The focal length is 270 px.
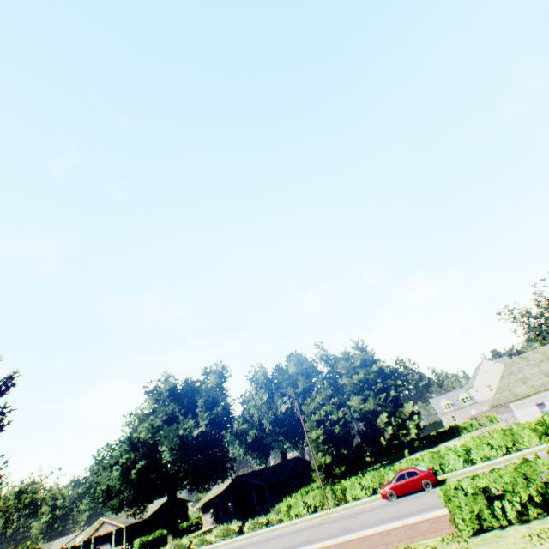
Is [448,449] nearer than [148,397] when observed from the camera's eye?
Yes

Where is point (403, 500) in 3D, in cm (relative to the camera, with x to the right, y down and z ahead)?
(1015, 1777, 2158)

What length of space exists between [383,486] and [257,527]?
1612cm

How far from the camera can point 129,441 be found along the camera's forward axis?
127 ft

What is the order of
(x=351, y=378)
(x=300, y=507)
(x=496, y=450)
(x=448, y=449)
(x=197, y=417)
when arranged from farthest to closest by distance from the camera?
(x=351, y=378) → (x=197, y=417) → (x=300, y=507) → (x=448, y=449) → (x=496, y=450)

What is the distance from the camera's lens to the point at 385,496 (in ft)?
75.7

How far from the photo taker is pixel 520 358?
3697cm

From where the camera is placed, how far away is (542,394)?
1236 inches

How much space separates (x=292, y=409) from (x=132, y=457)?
34.9 meters

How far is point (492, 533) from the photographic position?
37.5 feet

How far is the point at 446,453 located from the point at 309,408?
2101 centimetres

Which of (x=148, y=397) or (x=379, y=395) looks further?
(x=379, y=395)

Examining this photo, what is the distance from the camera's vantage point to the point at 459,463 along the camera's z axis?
82.3 feet

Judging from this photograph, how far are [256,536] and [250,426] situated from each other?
33.4m

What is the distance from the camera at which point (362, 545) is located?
46.1 feet

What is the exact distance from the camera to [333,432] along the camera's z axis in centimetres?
4578

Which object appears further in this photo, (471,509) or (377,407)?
(377,407)

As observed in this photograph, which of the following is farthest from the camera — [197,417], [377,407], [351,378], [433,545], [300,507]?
[351,378]

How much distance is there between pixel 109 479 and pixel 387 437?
4986 cm

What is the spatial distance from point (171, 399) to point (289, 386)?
26.2 m

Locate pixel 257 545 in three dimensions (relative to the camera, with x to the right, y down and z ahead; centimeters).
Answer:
(-143, 2320, 2345)

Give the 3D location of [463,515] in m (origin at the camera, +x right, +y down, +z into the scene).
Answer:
(8.34, 10.61, 12.10)

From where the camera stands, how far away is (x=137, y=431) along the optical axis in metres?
40.7
